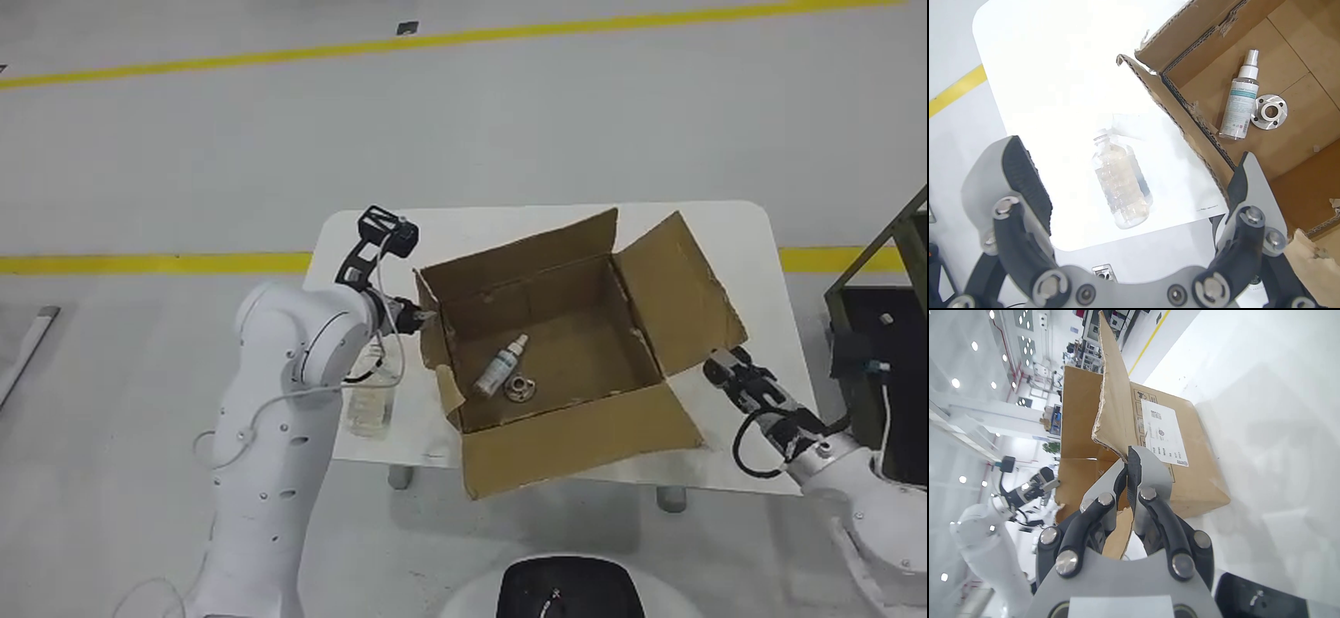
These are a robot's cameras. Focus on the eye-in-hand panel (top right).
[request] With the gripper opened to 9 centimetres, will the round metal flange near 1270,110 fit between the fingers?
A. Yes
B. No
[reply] A. Yes
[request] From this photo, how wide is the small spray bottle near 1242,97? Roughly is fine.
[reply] 4 centimetres
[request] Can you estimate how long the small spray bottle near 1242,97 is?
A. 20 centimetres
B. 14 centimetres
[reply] B. 14 centimetres
